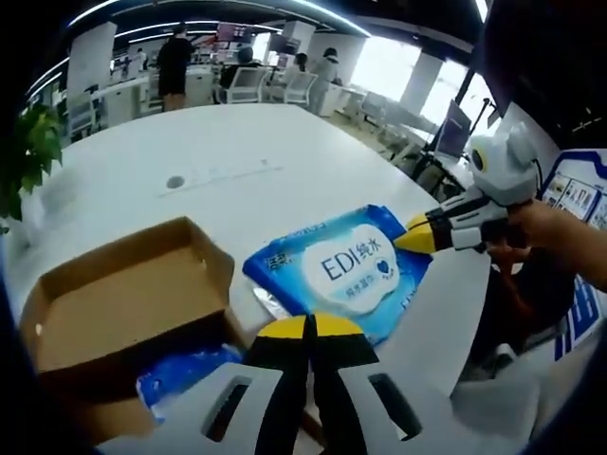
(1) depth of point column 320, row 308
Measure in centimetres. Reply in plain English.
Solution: I'd estimate 13.2 centimetres.
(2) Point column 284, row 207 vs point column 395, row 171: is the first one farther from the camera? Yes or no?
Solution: no
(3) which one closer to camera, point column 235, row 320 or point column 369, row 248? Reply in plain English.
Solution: I'd say point column 235, row 320.
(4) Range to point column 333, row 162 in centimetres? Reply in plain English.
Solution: Looks like 54.9 centimetres.
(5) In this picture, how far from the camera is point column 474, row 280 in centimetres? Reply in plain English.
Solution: About 37.2 centimetres.
